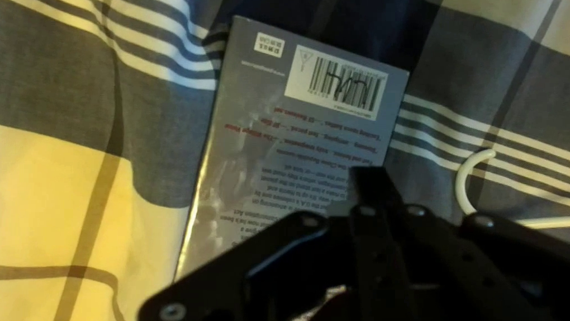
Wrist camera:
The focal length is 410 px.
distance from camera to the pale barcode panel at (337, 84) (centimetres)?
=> ~23.4 centimetres
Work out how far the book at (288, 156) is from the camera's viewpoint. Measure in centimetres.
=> ~23.8 centimetres
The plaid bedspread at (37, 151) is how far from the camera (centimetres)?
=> ~22.4 centimetres
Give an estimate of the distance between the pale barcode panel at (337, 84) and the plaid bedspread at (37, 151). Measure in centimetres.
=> ~16.9 centimetres
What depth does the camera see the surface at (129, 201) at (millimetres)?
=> ~238 millimetres
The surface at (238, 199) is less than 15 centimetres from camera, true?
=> no
